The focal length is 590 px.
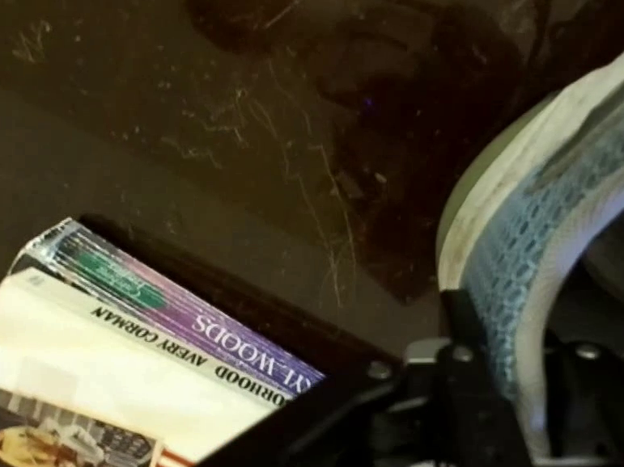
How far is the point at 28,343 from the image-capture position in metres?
0.198

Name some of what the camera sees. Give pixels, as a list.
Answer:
- blue mesh heel collar (504, 261)

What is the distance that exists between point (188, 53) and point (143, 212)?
0.061 metres

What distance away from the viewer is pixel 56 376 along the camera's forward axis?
19.9 centimetres

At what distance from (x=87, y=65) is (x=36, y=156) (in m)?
0.040

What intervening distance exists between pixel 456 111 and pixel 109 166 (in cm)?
12.8

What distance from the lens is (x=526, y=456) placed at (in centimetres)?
8.5

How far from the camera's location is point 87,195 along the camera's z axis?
23.4cm

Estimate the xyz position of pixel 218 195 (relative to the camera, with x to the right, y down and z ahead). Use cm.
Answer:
(-3.4, -1.4, 22.5)

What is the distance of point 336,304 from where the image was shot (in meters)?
0.227

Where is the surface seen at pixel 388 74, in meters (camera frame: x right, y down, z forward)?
(0.026, -0.054, 0.203)

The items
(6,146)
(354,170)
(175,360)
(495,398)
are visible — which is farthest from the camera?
(6,146)

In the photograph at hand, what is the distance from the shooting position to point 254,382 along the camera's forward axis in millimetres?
202

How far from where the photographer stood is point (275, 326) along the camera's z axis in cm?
23.3

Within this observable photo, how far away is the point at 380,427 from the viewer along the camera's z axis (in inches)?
4.50

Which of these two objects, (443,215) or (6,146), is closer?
(443,215)

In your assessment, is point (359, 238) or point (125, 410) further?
point (359, 238)

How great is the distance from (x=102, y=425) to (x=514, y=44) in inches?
7.26
